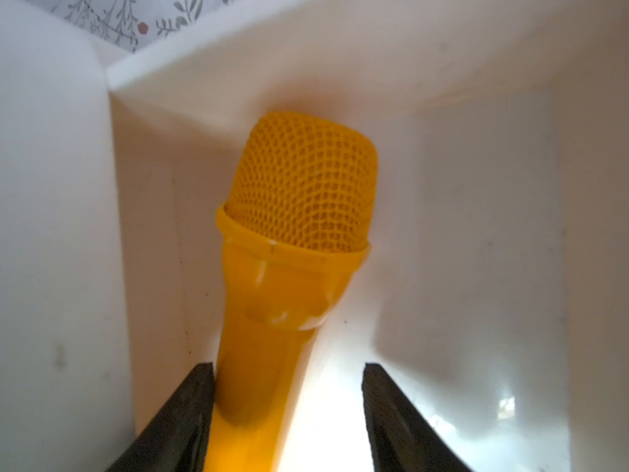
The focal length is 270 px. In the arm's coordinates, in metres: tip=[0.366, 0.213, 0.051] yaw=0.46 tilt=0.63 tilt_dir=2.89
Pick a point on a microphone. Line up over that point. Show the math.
Microphone: pixel (287, 218)
Spot straight below the gripper: (289, 380)
Offset right in the image ≈ 0.009 m
Offset up in the image ≈ 0.055 m
Image right, in the arm's axes = (cos(yaw), sin(yaw)) = (cos(0.46), sin(0.46)) = (0.896, 0.444)
Image up, in the arm's axes = (-sin(yaw), cos(yaw)) = (-0.444, 0.896)
Move = offset right * image right + offset up * image up = 0.009 * (0.896, 0.444) + 0.055 * (-0.444, 0.896) = (-0.016, 0.053) m
Goal = tip + move = (0.366, 0.213) + (-0.016, 0.053) = (0.350, 0.266) m
Distance to move = sqrt((-0.016)^2 + 0.053^2) = 0.055 m
Lined up before the move (within 0.02 m)? 0.055 >= 0.02, so no
